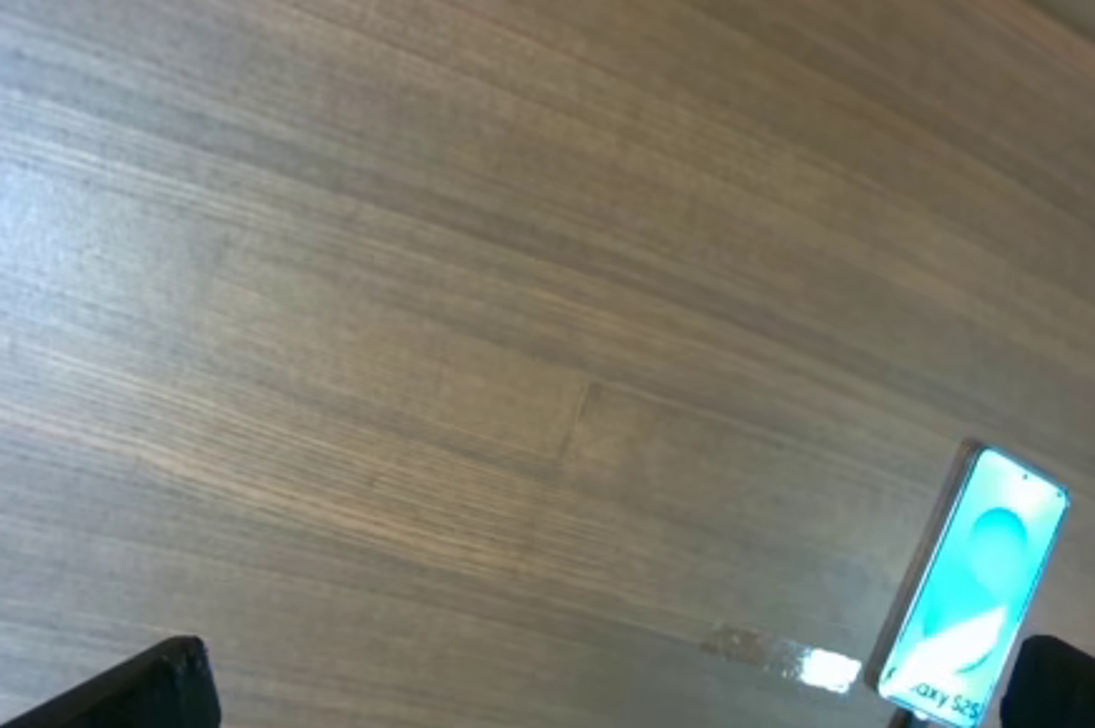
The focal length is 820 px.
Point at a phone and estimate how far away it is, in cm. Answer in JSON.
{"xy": [1003, 515], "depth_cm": 44.4}
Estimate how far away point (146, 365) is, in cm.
32.6
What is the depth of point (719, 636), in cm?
40.4
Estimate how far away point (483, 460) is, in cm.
36.7
